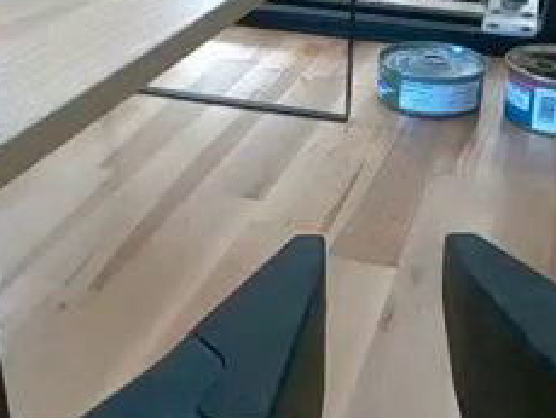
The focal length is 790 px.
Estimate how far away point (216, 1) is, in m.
0.334
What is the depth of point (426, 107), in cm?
59.1
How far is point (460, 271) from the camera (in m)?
0.094
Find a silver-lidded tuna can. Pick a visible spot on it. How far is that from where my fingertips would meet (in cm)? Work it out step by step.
Where the fingertips would meet: at (394, 274), depth ≈ 11.0 cm
Silver-lidded tuna can: at (431, 71), depth ≈ 59.5 cm
Ahead = object depth - fingertip depth = 59.5 - 11.0 = 48.5 cm
Right of the fingertips ≈ 7.3 cm
Down from the fingertips ≈ -6.9 cm
Straight-line distance = √(ahead² + right² + down²) = √(48.5² + 7.3² + (-6.9)²) = 49.5 cm
